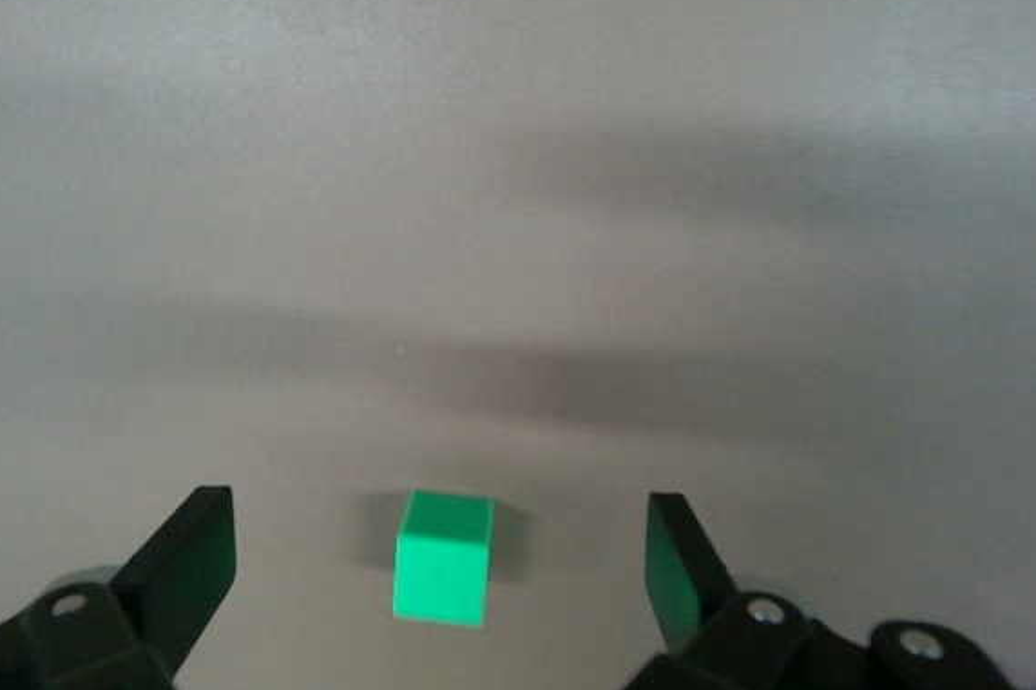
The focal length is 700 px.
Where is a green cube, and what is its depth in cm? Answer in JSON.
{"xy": [444, 555], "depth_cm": 26.6}
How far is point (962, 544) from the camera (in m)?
0.283
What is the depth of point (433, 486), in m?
0.294
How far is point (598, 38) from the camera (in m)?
0.249
